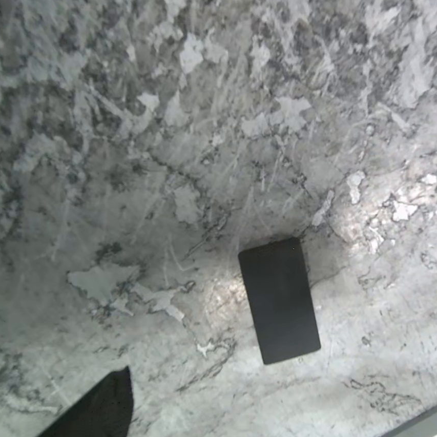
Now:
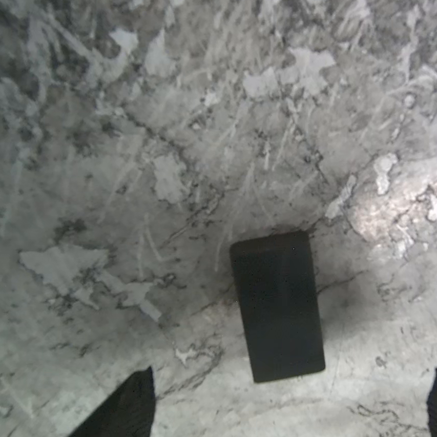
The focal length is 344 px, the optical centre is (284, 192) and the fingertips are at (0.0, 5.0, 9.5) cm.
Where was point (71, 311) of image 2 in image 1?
[110, 318]
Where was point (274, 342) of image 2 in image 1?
[277, 332]
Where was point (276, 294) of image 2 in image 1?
[277, 291]
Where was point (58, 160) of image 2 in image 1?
[98, 196]
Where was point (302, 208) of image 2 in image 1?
[293, 219]
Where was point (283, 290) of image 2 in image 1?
[282, 287]
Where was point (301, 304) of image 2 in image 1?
[298, 297]
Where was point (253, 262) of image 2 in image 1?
[256, 266]
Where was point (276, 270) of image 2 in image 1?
[276, 271]
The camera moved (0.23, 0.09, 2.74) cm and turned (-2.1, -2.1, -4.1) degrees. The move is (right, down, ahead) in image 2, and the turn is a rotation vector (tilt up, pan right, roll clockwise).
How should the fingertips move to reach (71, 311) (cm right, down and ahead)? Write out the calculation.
Same point in image 1: (110, 318)
Lens distortion: small
With the camera's turn undone = (110, 318) rotated by (2.1, 2.1, 4.1) degrees = (120, 290)
Disparity in x = 120 − 71 = 49 px
Pixels from centre = 120 − 284 = -164 px
Depth = (focal length × move right − pixels from centre × move ahead) / disparity = (344 × 0.23 − (-164) × 2.74) / 49 = (79.12 − (-449.36)) / 49 = 528.48 / 49 = 10.8 cm
Right of the camera ≈ -6.7 cm
Down from the camera ≈ 3.5 cm
Offset = (right, down, depth) − fingertips = (-6.7, 3.5, 10.8) − (0.0, 5.0, 9.5) = (-6.7, -1.5, 1.3) cm
Between the fingers? no
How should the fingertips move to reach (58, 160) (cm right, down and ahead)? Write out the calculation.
Same point in image 1: (98, 196)
Lens distortion: small
With the camera's turn undone = (98, 196) rotated by (2.1, 2.1, 4.1) degrees = (114, 171)
Disparity in x = 114 − 58 = 56 px
Pixels from centre = 114 − 284 = -170 px
Depth = (focal length × move right − pixels from centre × move ahead) / disparity = (344 × 0.23 − (-170) × 2.74) / 56 = (79.12 − (-465.8)) / 56 = 544.92 / 56 = 9.7 cm
Right of the camera = (x − centre x) × depth / focal length = (58 − 284) × 9.7 / 344 = -6.4 cm
Down from the camera = (y − centre y) × depth / focal length = (160 − 192) × 9.7 / 344 = -0.9 cm
Offset = (right, down, depth) − fingertips = (-6.4, -0.9, 9.7) − (0.0, 5.0, 9.5) = (-6.4, -5.9, 0.2) cm
Between the fingers? no
